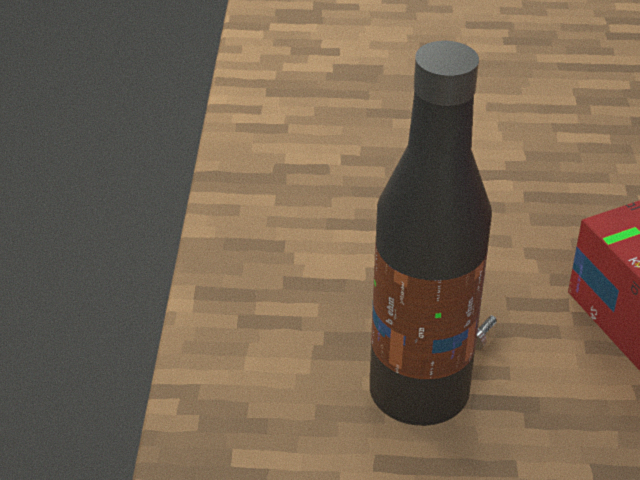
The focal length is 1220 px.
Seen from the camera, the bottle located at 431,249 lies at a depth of 61.6 centimeters.
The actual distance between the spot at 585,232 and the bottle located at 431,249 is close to 17.0 centimeters.
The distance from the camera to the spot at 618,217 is 74.9 centimeters.
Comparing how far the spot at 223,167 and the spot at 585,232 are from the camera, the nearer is the spot at 585,232.
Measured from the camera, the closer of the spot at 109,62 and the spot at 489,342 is the spot at 489,342.
